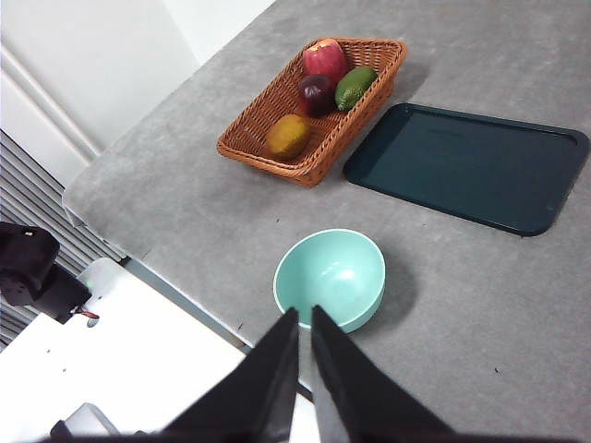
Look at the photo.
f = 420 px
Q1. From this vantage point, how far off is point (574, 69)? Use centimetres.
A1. 57 cm

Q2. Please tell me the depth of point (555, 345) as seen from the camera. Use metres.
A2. 0.37 m

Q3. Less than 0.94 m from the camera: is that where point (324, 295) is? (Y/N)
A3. Y

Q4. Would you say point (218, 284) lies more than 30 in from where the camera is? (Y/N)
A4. N

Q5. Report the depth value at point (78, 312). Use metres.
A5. 0.58 m

